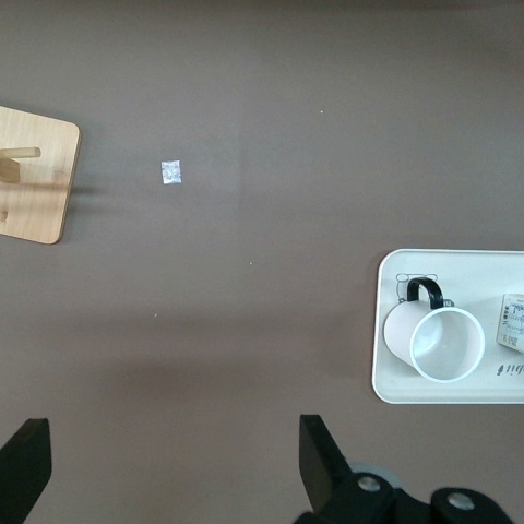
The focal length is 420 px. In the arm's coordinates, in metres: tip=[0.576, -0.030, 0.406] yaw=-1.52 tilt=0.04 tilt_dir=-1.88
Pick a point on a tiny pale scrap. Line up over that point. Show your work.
Tiny pale scrap: pixel (169, 171)
Where the gripper would land: (186, 282)
Gap right in the image ≈ -0.020 m
Gap up in the image ≈ 0.148 m
Image right, in the arm's axes = (cos(yaw), sin(yaw)) = (cos(-1.52), sin(-1.52)) = (0.051, -0.999)
Image up, in the arm's axes = (-sin(yaw), cos(yaw)) = (0.999, 0.051)
Move = gap right · image right + gap up · image up = -0.020 · (0.051, -0.999) + 0.148 · (0.999, 0.051) = (0.147, 0.028) m
New position = tip + move = (0.576, -0.030) + (0.147, 0.028) = (0.723, -0.002) m
Distance to move = √(0.147² + 0.028²) = 0.150 m
Already lined up (within 0.02 m)? 0.150 ≥ 0.02, so no
